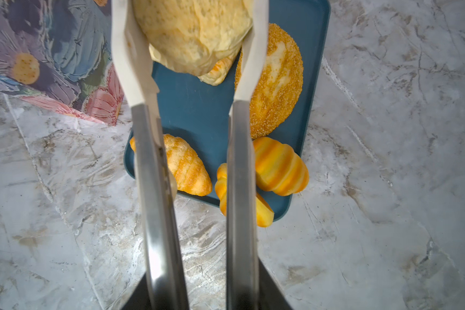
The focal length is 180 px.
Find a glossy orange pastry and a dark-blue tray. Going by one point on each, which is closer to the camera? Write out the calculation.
Glossy orange pastry: pixel (281, 169), depth ≈ 23.4 cm
Dark-blue tray: pixel (194, 103), depth ≈ 30.6 cm
Depths: 23.4 < 30.6
Closer: glossy orange pastry
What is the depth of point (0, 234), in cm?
29.6
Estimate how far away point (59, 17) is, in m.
0.16
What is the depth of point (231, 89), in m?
0.31
